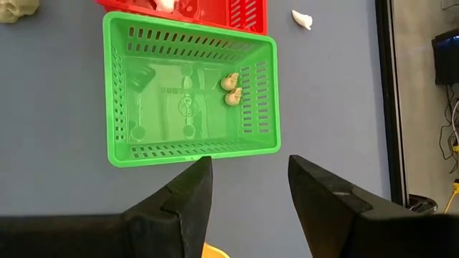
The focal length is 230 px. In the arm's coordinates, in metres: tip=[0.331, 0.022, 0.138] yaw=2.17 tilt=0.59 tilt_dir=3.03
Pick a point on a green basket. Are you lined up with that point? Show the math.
Green basket: pixel (174, 125)
Spot straight below the gripper: (181, 156)
Error right in the image ≈ -0.009 m
Error up in the image ≈ 0.031 m
Image right, in the arm's axes = (cos(yaw), sin(yaw)) = (cos(2.17), sin(2.17)) = (-0.564, 0.826)
Image up, in the arm's axes = (-sin(yaw), cos(yaw)) = (-0.826, -0.564)
Move = error right × image right + error up × image up = -0.009 × (-0.564, 0.826) + 0.031 × (-0.826, -0.564) = (-0.021, -0.025) m
Goal = tip + move = (0.331, 0.022) + (-0.021, -0.025) = (0.310, -0.003) m
Distance to move = √((-0.021)² + (-0.025)²) = 0.033 m
Lined up (within 0.02 m)? 0.033 ≥ 0.02, so no
